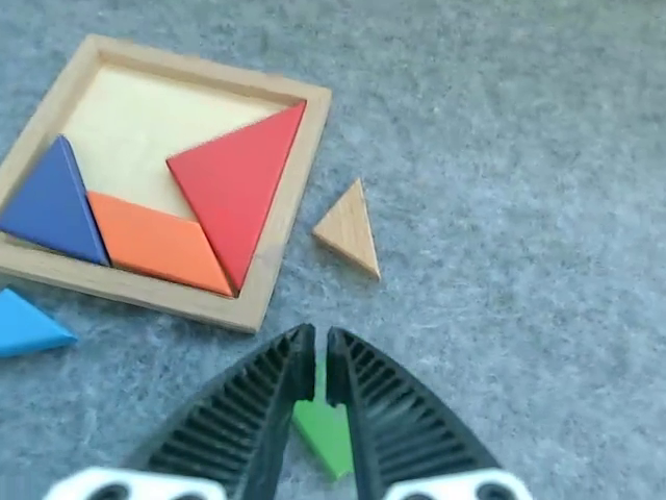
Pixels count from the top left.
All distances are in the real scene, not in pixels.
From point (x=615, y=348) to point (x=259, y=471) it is 6.4 inches.
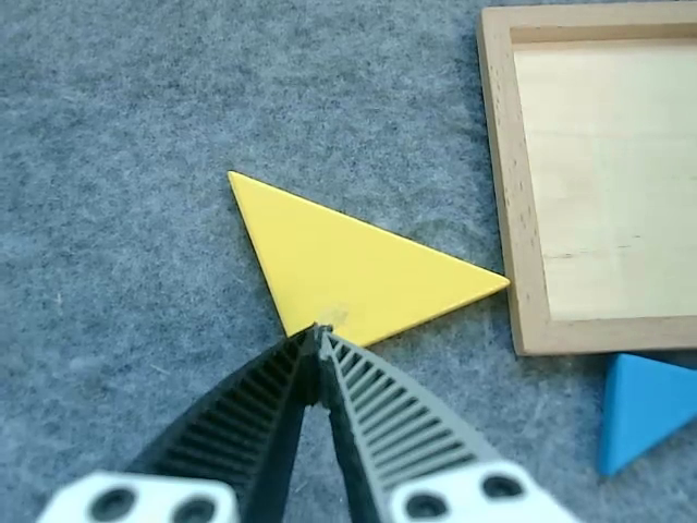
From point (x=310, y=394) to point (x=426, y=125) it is 4.0 inches.
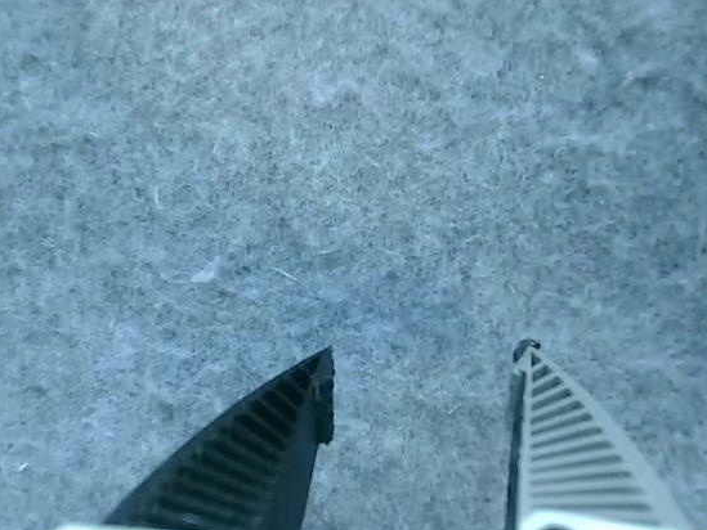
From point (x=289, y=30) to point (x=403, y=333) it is 3.2 inches.
